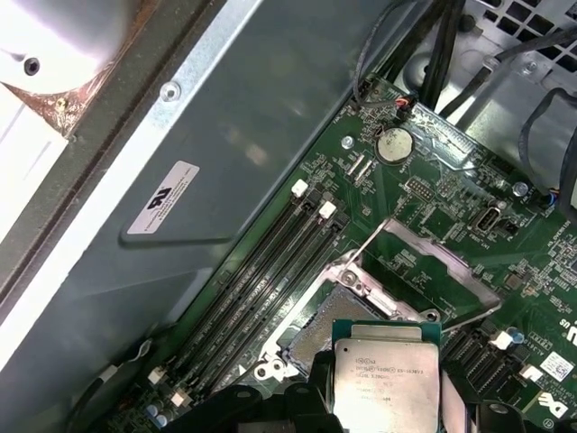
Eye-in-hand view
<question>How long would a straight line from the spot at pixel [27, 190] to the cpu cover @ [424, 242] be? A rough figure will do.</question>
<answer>0.30 meters or so.</answer>
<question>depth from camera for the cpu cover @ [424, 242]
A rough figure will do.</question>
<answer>That's 0.20 meters.</answer>
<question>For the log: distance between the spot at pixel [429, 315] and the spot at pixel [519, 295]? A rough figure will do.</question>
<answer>About 0.05 meters.</answer>
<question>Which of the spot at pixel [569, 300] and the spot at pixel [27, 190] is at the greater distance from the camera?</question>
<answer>That's the spot at pixel [27, 190].</answer>
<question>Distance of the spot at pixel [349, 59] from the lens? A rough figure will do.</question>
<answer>0.18 meters from the camera.</answer>
